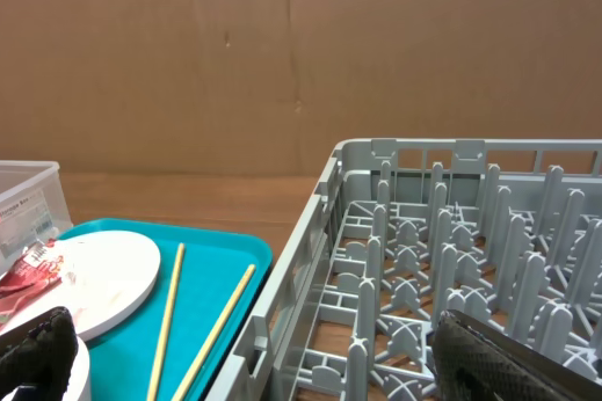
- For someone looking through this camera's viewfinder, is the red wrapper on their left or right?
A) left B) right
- A
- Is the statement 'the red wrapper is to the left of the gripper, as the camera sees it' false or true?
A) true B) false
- A
